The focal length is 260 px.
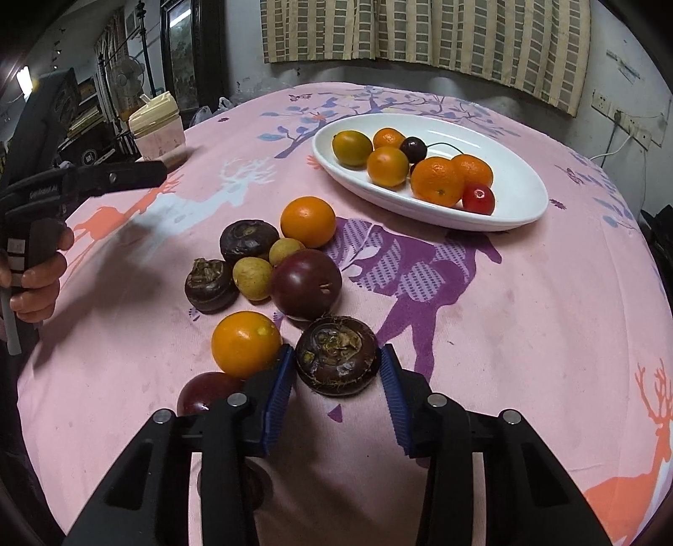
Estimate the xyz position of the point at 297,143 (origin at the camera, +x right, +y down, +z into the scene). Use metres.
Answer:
(-0.055, -0.191, 0.307)

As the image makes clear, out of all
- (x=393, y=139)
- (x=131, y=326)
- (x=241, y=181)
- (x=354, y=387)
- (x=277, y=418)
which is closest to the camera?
(x=277, y=418)

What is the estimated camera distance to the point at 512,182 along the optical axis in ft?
0.751

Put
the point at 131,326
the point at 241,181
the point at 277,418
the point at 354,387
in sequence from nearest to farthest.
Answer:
1. the point at 277,418
2. the point at 354,387
3. the point at 131,326
4. the point at 241,181

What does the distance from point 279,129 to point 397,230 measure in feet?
0.975

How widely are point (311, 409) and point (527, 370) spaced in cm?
12.5

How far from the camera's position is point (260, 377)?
0.295ft

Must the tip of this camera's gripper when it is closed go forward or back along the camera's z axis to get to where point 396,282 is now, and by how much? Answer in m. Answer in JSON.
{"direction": "forward", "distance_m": 0.030}

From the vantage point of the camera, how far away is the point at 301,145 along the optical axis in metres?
0.299

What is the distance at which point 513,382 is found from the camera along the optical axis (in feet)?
0.372

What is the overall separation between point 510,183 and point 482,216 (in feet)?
0.479

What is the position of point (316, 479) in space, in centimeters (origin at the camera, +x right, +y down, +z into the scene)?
(-1.0, 8.7, 9.3)

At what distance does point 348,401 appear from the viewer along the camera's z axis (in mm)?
118

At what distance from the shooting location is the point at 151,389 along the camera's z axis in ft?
0.379

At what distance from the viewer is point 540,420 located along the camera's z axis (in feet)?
0.315

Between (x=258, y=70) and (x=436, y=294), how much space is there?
161.3cm

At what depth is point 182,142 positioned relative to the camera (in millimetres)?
296

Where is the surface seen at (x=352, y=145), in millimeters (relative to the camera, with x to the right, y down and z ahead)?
(13, -131, 217)

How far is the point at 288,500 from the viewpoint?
0.085 meters

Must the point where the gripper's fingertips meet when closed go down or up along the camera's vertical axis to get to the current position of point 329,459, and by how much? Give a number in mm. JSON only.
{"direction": "down", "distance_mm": 43}

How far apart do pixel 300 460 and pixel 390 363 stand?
0.204ft

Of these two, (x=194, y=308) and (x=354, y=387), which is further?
(x=194, y=308)

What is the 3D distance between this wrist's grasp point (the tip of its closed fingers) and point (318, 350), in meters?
0.020

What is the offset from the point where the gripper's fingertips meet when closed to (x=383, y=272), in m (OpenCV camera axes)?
(0.028, -0.045, 0.034)

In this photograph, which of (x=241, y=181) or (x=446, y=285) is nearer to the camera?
(x=446, y=285)

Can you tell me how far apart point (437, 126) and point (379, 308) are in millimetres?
304
